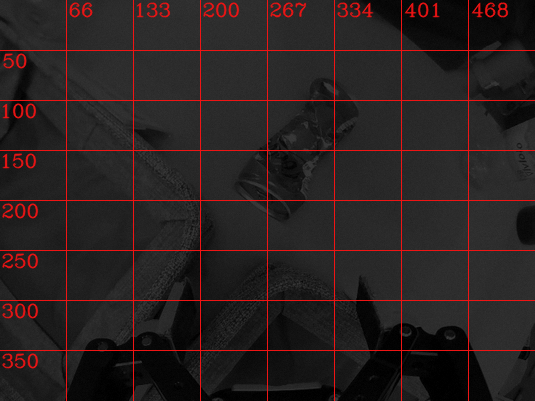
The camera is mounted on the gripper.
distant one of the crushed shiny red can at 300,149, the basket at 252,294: the crushed shiny red can
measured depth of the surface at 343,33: 12 inches
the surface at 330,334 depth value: 10 inches
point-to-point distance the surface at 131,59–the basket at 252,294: 10 inches
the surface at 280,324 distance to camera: 9 inches
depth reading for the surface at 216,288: 10 inches
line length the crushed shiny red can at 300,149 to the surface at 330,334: 6 inches
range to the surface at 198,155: 10 inches
